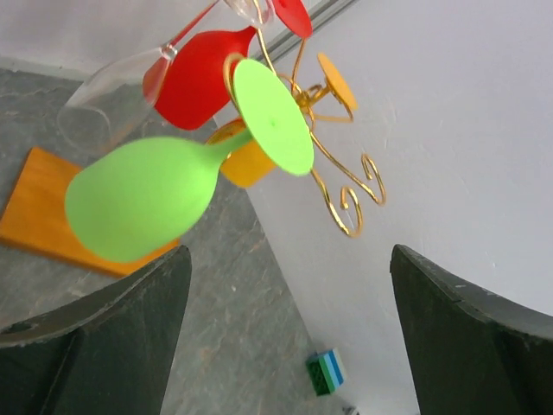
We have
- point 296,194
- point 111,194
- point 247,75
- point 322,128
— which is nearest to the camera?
point 247,75

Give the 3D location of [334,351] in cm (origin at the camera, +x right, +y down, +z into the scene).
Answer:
(11.8, 28.8, 73.9)

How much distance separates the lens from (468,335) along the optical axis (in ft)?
0.27

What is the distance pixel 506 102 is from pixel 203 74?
0.47 metres

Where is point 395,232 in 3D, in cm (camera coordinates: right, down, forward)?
(21.8, 4.5, 67.2)

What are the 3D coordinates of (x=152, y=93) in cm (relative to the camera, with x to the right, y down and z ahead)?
(-11.0, -10.1, 33.8)

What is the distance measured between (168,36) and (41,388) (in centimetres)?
62.6

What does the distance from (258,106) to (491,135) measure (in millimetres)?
509

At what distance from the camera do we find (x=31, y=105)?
48.8 cm

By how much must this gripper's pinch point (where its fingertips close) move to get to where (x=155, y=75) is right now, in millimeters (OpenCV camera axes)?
(-110, -132, 176)

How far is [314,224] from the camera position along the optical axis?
756 mm

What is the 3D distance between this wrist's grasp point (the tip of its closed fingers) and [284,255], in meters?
0.64

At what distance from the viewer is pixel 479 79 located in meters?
0.57

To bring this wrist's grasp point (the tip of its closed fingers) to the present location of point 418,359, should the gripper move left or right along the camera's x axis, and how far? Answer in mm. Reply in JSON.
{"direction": "right", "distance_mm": 38}

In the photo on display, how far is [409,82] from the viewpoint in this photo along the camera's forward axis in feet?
2.06

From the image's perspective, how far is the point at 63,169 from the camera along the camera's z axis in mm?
464

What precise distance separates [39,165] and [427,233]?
58.2cm

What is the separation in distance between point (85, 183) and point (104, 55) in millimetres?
392

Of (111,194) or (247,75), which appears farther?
(111,194)

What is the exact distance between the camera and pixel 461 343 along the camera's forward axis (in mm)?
85

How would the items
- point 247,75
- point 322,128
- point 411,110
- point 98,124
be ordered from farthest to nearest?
point 322,128
point 411,110
point 98,124
point 247,75

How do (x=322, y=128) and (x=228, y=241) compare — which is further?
(x=322, y=128)

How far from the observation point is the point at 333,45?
689mm

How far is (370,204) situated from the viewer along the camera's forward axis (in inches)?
27.21

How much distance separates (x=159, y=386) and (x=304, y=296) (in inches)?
26.29

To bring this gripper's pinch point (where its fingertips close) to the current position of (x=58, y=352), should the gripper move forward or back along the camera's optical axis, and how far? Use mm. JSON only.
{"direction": "back", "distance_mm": 82}
